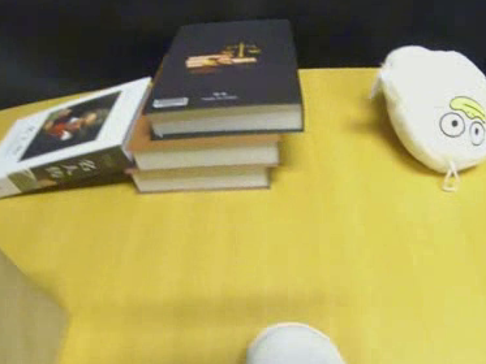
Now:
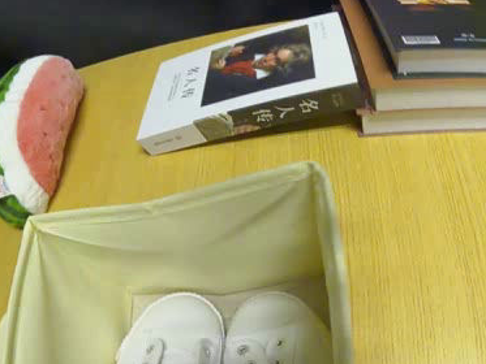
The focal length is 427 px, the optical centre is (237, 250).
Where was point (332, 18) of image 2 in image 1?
[144, 83]
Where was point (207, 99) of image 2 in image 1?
[24, 156]
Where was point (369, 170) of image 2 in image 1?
[128, 227]
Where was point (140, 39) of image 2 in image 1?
[22, 93]
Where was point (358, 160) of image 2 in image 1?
[127, 216]
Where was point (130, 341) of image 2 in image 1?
out of view
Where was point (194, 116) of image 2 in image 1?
[9, 170]
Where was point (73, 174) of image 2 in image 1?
out of view
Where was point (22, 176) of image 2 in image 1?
out of view
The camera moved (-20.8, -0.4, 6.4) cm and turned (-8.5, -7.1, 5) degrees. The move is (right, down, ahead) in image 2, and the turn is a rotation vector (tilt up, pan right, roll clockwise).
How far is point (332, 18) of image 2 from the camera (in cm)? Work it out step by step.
In image 1: (144, 83)
Lens distortion: too large to triangulate
Depth by eye ≈ 45.0 cm
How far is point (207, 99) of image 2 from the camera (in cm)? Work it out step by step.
In image 1: (24, 156)
Lens distortion: too large to triangulate
Depth by eye ≈ 45.9 cm
